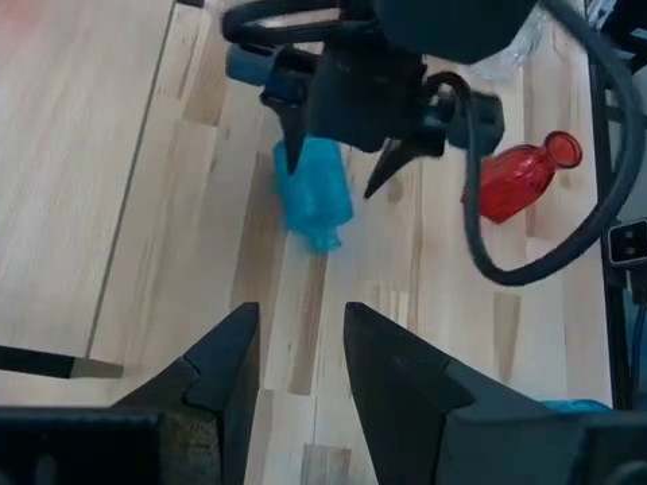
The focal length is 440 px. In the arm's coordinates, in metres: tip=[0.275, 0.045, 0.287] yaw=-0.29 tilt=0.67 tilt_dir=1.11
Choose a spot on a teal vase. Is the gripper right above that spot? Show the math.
Teal vase: at (313, 197)
Where the gripper would land: (252, 360)
Offset right in the image: about 0.064 m
Offset up in the image: about 0.152 m
Image right, in the arm's axes = (cos(yaw), sin(yaw)) = (cos(-0.29), sin(-0.29)) = (0.958, -0.286)
Image up, in the arm's axes = (-sin(yaw), cos(yaw)) = (0.286, 0.958)
Move = offset right * image right + offset up * image up = 0.064 * (0.958, -0.286) + 0.152 * (0.286, 0.958) = (0.105, 0.127) m
Goal = tip + move = (0.275, 0.045) + (0.105, 0.127) = (0.380, 0.172) m
Length of the move = sqrt(0.105^2 + 0.127^2) = 0.165 m
Lined up (within 0.02 m)? 0.165 >= 0.02, so no
